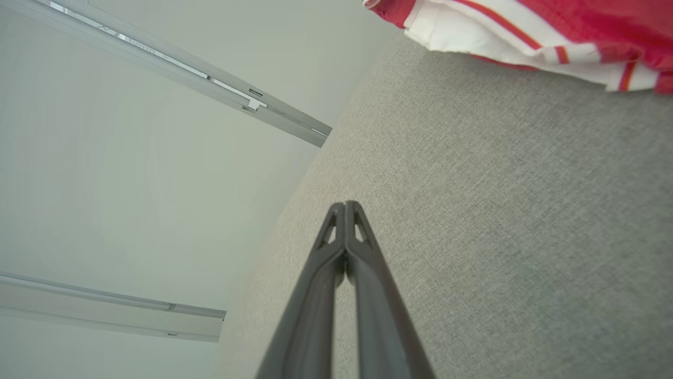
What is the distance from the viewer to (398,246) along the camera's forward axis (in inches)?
7.80

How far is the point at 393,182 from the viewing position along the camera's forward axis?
22.9 cm

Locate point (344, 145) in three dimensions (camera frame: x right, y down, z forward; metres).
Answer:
(0.012, -0.056, 0.349)

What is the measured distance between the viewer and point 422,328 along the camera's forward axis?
162 millimetres

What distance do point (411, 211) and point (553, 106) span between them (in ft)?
0.345

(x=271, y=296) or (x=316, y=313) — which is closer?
(x=316, y=313)

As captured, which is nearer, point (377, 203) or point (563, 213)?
point (563, 213)

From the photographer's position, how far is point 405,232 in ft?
0.646

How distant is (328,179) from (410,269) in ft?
0.650

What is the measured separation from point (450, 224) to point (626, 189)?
0.083m

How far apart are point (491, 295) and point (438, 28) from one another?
0.537ft

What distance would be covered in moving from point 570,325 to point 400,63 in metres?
0.279

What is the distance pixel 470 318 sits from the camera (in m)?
0.140

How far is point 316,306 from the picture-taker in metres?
0.064

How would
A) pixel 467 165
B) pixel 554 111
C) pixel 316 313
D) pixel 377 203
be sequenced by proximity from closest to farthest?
pixel 316 313 → pixel 554 111 → pixel 467 165 → pixel 377 203

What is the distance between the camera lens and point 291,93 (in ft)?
2.308

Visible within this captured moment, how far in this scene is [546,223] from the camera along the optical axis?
0.404ft

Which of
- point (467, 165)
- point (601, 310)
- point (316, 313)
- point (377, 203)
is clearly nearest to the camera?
point (316, 313)

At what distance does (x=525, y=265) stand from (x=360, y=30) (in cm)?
67.3

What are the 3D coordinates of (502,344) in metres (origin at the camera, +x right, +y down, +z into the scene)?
(0.082, 0.077, 0.125)

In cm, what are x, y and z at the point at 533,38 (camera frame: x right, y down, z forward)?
(9.8, -7.4, 12.6)

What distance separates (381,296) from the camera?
6.4 cm

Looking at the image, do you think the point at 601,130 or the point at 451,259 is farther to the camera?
the point at 451,259
